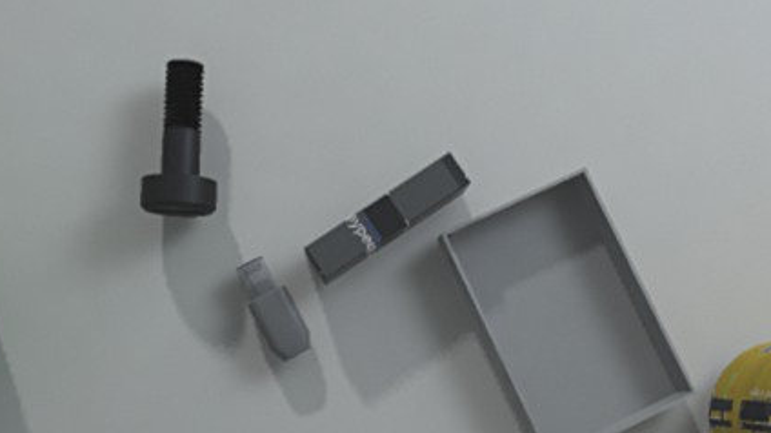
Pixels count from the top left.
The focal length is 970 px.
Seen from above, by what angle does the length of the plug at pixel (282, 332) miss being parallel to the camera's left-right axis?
approximately 62°
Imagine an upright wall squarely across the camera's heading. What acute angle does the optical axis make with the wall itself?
approximately 10°
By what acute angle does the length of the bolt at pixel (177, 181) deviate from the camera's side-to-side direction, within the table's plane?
approximately 89°
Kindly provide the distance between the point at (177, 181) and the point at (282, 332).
approximately 7.3 cm
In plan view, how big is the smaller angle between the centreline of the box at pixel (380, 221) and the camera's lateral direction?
approximately 34°
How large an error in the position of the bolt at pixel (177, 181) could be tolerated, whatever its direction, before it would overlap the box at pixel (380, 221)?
approximately 4.0 cm
